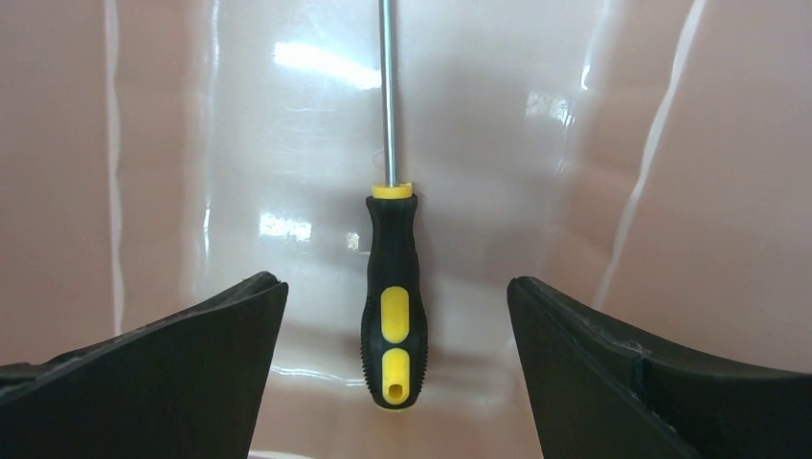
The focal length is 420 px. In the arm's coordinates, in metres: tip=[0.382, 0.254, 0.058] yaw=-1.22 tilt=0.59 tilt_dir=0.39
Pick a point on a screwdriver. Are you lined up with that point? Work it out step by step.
Screwdriver: pixel (393, 319)
Going straight down, the gripper lands at: (396, 255)
Offset right in the image ≈ -0.001 m
Offset up in the image ≈ -0.026 m
Image right, in the arm's axes = (cos(yaw), sin(yaw)) = (cos(-1.22), sin(-1.22)) = (0.344, -0.939)
Image up, in the arm's axes = (-sin(yaw), cos(yaw)) = (0.939, 0.344)
Move = offset right × image right + offset up × image up = -0.001 × (0.344, -0.939) + (-0.026) × (0.939, 0.344) = (-0.025, -0.008) m
Goal = tip + move = (0.382, 0.254) + (-0.025, -0.008) = (0.357, 0.246) m
Length of the move = √((-0.025)² + (-0.008)²) = 0.026 m
Lined up (within 0.02 m)? 0.026 ≥ 0.02, so no
